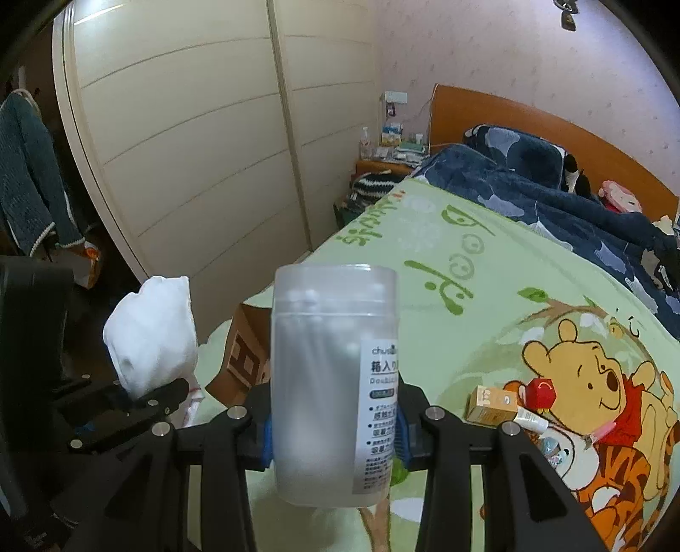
From the dark blue duvet at (x=531, y=195), how far is the green Pooh blanket at (x=446, y=305)? Use a full sentence. Between the dark blue duvet at (x=531, y=195) and the green Pooh blanket at (x=446, y=305), the distance is 90 cm.
From the box at (x=242, y=361), how far is pixel (x=294, y=474)? Use a full sentence. Between the box at (x=242, y=361) and pixel (x=294, y=474), the distance is 31 cm.
From the small orange carton at (x=489, y=403), how far is pixel (x=172, y=106)? Use a full sentence. Between the small orange carton at (x=489, y=403) and pixel (x=172, y=106), the distance is 117 cm.
From pixel (x=150, y=130), how far is pixel (x=267, y=222)? Use a full sentence. Between pixel (x=150, y=130) and pixel (x=267, y=222), the distance is 73 cm.
From pixel (x=304, y=243), how far is pixel (x=262, y=168)? Use a full sentence. Between pixel (x=304, y=243) and pixel (x=262, y=168), the distance is 56 cm.
